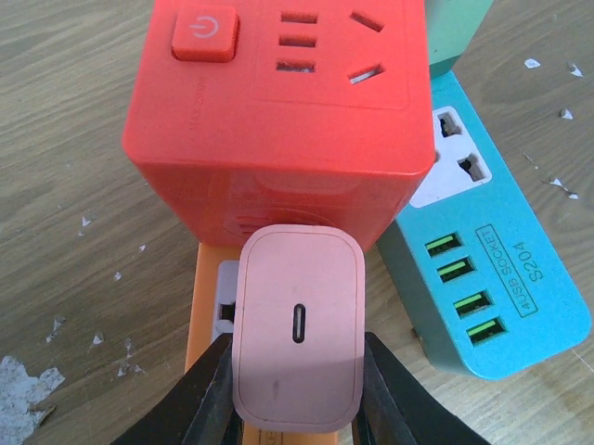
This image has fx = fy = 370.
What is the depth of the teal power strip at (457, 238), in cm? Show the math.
Physical size ≈ 5.3 cm
Edge pixels: (391, 275), (525, 200)
Apparent size = sqrt((525 - 391)^2 + (275 - 200)^2) = 154 px
Distance from the camera = focal length * physical size / apparent size = 370 * 5.3 / 154 = 12.7 cm
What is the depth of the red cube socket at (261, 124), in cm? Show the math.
Physical size ≈ 5.5 cm
Edge pixels: (126, 124), (432, 124)
Apparent size = 432 - 126 = 306 px
Distance from the camera = focal length * physical size / apparent size = 370 * 5.5 / 306 = 6.7 cm
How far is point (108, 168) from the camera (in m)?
0.159
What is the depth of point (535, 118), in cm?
16.6
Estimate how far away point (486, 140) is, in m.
0.129
